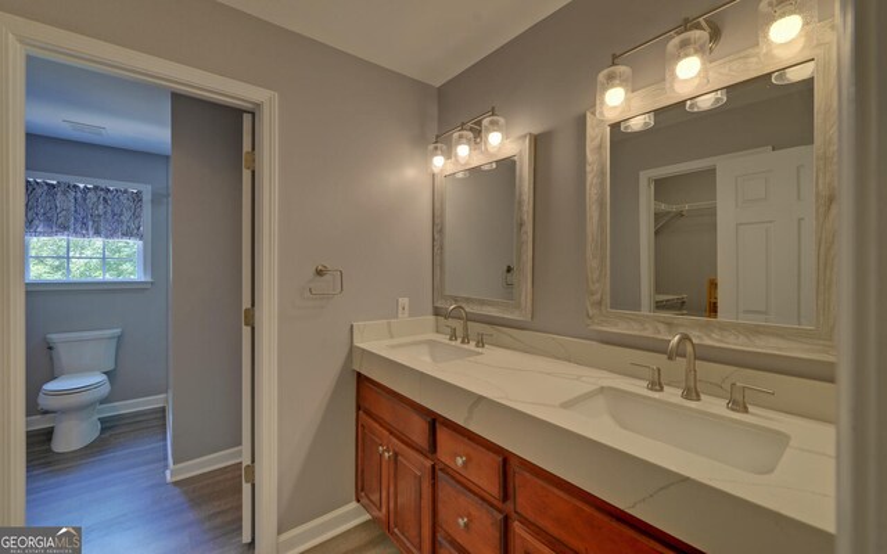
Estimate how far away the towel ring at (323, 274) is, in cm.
184.5
